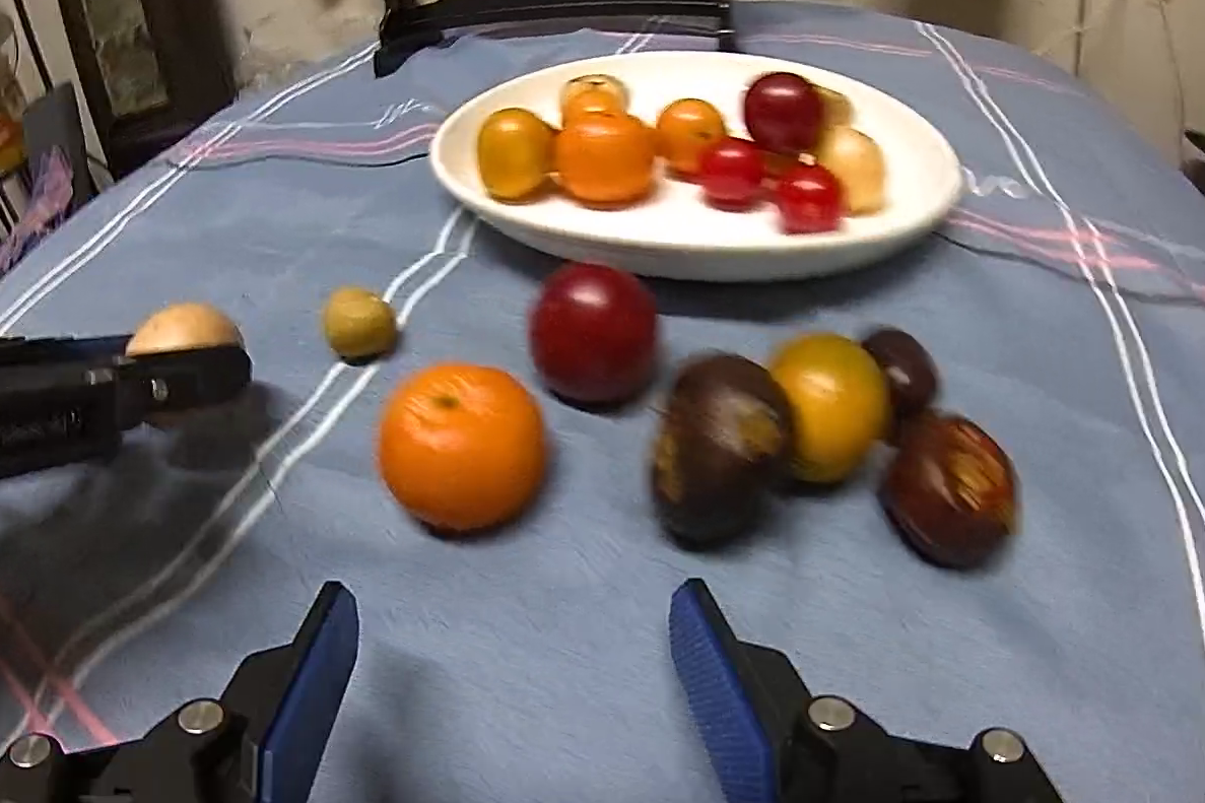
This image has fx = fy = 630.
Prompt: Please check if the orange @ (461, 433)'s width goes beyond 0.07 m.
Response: no

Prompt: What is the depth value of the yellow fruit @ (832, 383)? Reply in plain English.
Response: It's 0.137 m away.

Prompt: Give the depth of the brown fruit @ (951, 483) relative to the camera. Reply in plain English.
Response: It's roughly 0.125 m from the lens.

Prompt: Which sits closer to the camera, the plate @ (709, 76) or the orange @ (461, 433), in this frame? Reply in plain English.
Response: The orange is nearer the lens.

